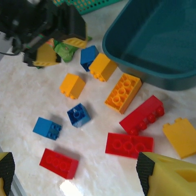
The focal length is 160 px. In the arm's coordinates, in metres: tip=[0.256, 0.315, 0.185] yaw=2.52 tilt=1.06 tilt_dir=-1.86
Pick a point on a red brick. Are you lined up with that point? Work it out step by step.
Red brick: at (59, 163)
Going straight down, the gripper lands at: (136, 177)
Offset right in the picture: about -0.116 m
Offset up in the picture: about 0.025 m
Picture right, in the arm's axes = (cos(yaw), sin(yaw)) = (cos(2.52), sin(2.52)) = (-0.813, 0.582)
Picture up, in the arm's axes = (-sin(yaw), cos(yaw)) = (-0.582, -0.813)
Move = offset right * picture right + offset up * picture up = -0.116 * (-0.813, 0.582) + 0.025 * (-0.582, -0.813) = (0.080, -0.088) m
New position = tip + move = (0.256, 0.315) + (0.080, -0.088) = (0.336, 0.227) m
Distance to move = sqrt(0.080^2 + (-0.088)^2) = 0.119 m
Lined up (within 0.02 m)? 0.119 >= 0.02, so no
